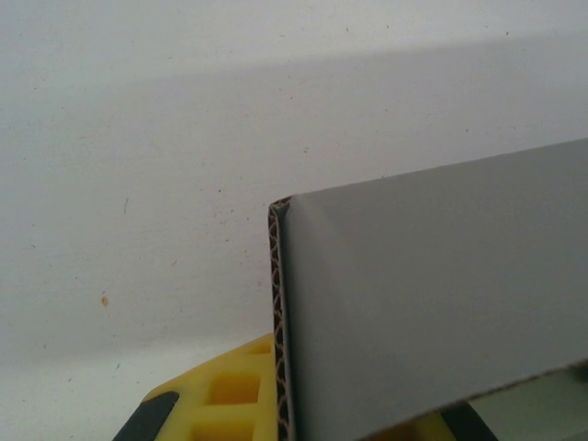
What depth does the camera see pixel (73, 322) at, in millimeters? 129 mm.
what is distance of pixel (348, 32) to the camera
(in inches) 6.3 in.
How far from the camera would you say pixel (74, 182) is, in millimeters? 136 mm.
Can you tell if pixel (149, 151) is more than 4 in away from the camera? Yes.
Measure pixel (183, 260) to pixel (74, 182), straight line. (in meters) 0.051 m.
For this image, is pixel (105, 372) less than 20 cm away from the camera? Yes.
